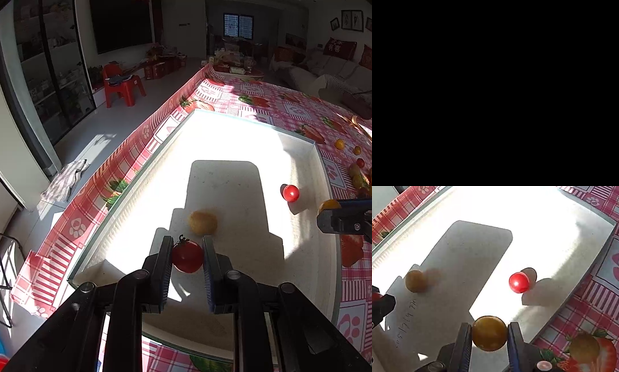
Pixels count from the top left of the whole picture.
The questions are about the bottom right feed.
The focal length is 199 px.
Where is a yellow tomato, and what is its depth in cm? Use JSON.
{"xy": [489, 333], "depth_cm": 11.0}
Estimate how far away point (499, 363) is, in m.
0.17
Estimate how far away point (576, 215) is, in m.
0.21
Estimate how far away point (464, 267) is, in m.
0.22
